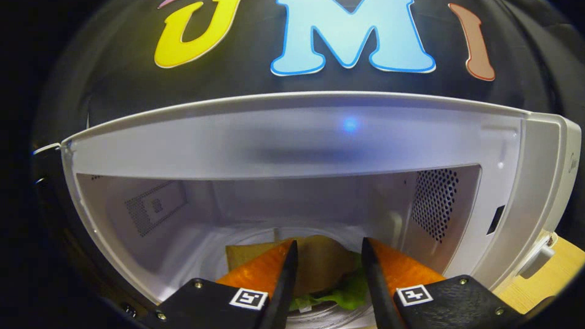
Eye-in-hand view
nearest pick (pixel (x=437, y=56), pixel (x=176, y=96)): Pixel (x=437, y=56)
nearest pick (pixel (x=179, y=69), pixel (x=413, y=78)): Pixel (x=413, y=78)
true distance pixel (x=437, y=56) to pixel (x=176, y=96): 617 mm
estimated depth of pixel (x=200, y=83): 399 mm
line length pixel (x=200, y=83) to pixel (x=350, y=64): 332 mm
